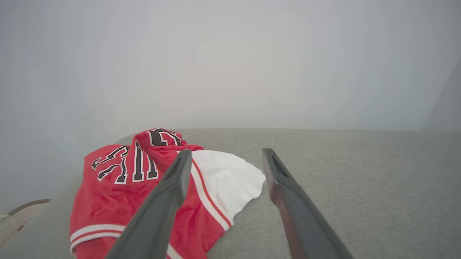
How wide is the white sleeve from the gripper's point of view (cm)? Just the number.
9.6
What is the depth value of the garment (cm)? Just the number.
22.3
I want to know how far the white sleeve is from the camera. (Unit: cm) Just the number.
25.0
Checking: how far is the grey cushion at pixel (378, 177) from my camera right now (cm)? Just the number.
26.6
